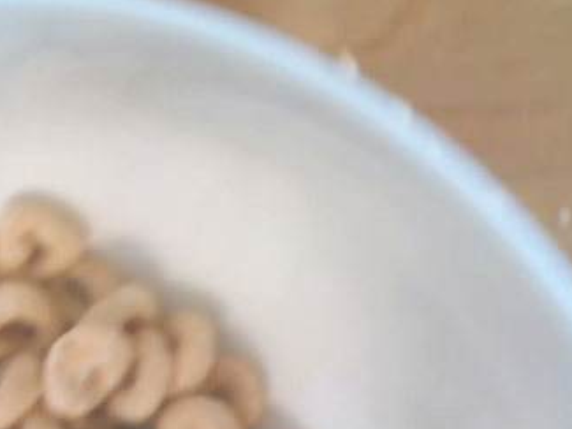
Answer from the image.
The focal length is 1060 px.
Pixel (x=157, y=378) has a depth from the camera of 0.163 m.
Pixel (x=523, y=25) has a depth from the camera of 0.168 m.
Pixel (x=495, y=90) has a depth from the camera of 0.167 m.
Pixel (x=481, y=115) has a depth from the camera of 0.167 m.
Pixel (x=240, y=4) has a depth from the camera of 0.174 m.
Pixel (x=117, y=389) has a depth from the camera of 0.165 m.
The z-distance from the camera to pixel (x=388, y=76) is 0.170 m.
